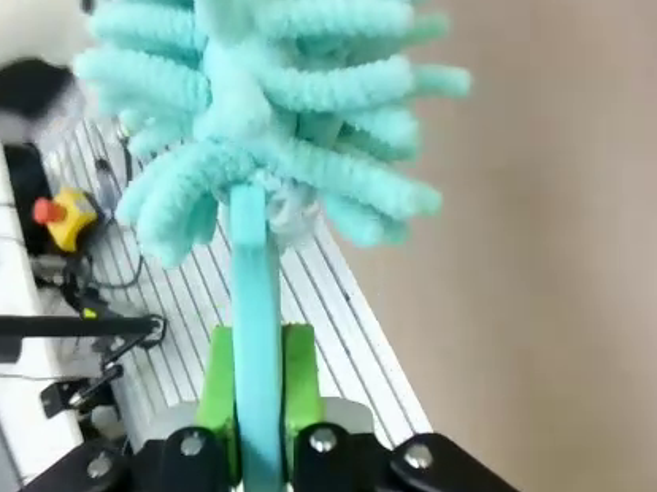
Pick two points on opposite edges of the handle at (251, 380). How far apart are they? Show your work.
Real span: about 1.0 cm
Opposite edges: (233, 381), (284, 379)
Span in pixels = sqrt((284 - 233)^2 + (381 - 379)^2) = 51 px
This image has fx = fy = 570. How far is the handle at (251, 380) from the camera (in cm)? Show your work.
Distance from the camera = focal length * real span / span in pixels = 570 * 1.0 / 51 = 11.2 cm
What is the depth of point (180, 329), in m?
0.804
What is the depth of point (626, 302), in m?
0.358
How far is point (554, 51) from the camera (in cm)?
41.1
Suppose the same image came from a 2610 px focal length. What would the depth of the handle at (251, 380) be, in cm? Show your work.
Distance from the camera = focal length * real span / span in pixels = 2610 * 1.0 / 51 = 51.2 cm
